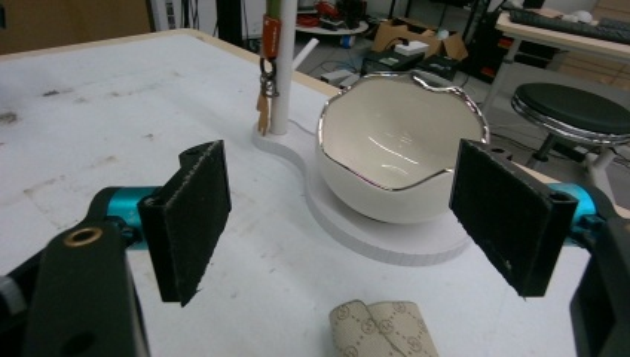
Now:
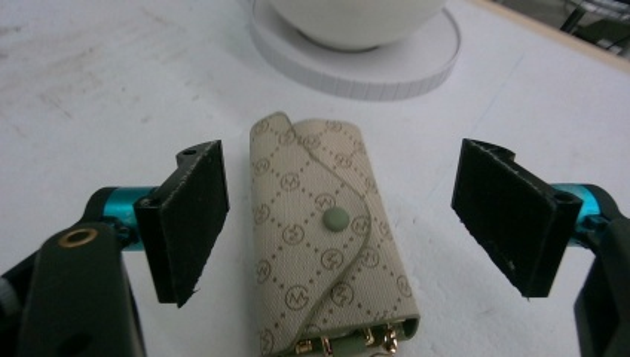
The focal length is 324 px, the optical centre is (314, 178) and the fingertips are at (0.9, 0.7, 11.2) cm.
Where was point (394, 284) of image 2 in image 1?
out of view
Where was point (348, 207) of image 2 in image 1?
out of view
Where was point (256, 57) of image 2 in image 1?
[315, 226]
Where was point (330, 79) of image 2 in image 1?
[380, 250]
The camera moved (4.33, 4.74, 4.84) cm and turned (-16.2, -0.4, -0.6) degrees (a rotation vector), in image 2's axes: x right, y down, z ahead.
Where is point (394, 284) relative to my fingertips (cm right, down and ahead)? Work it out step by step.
Same point in image 1: out of view, so can't triangulate
Depth by eye ≈ 12.0 cm
Right of the camera = (x - centre x) × depth / focal length = (394 - 314) × 12.0 / 324 = 3.0 cm
Down from the camera = (y - centre y) × depth / focal length = (284 - 178) × 12.0 / 324 = 3.9 cm
From the fingertips = (right, down, depth) - fingertips = (3.0, 3.9, 12.0) - (0.9, 0.7, 11.2) = (2.1, 3.2, 0.8) cm
If I closed now, would that point be between the fingertips? no
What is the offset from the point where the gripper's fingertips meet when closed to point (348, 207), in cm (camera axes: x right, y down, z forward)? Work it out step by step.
Same point in image 1: out of view, so can't triangulate
Depth by eye ≈ 12.6 cm
Right of the camera = (x - centre x) × depth / focal length = (348 - 314) × 12.6 / 324 = 1.3 cm
Down from the camera = (y - centre y) × depth / focal length = (207 - 178) × 12.6 / 324 = 1.1 cm
From the fingertips = (right, down, depth) - fingertips = (1.3, 1.1, 12.6) - (0.9, 0.7, 11.2) = (0.4, 0.4, 1.4) cm
If I closed now, would that point be between the fingertips? maybe
